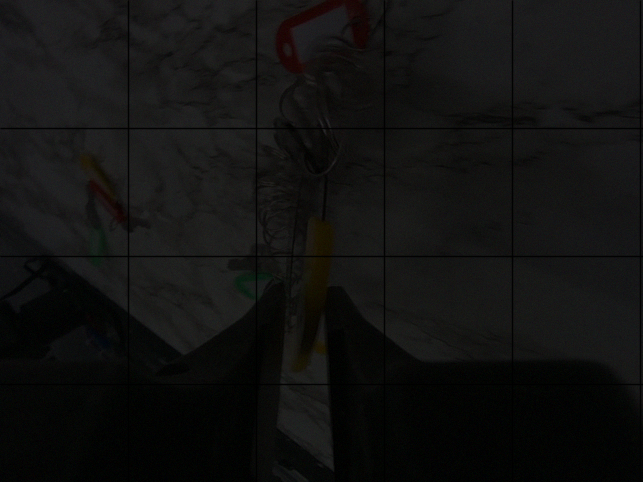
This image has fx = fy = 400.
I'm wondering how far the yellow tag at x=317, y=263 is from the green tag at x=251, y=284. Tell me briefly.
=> Just about 6.0 inches.
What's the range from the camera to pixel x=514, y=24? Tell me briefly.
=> Somewhere near 4.8 inches.
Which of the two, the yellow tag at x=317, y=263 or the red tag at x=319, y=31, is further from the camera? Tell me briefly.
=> The farther one is the red tag.
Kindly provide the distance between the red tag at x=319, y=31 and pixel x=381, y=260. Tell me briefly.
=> It comes to 4.2 inches.
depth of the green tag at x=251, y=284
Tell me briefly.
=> I'd estimate 10.8 inches.
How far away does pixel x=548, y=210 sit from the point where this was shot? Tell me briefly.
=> Pixel x=548, y=210 sits about 5.5 inches away.
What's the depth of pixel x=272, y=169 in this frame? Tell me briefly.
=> It's roughly 8.4 inches from the lens.
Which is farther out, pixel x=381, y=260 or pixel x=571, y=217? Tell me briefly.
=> Pixel x=381, y=260, I'd say.
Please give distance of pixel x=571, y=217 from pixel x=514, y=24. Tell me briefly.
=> ~2.6 inches
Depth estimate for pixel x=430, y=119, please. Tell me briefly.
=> Its depth is about 5.9 inches.
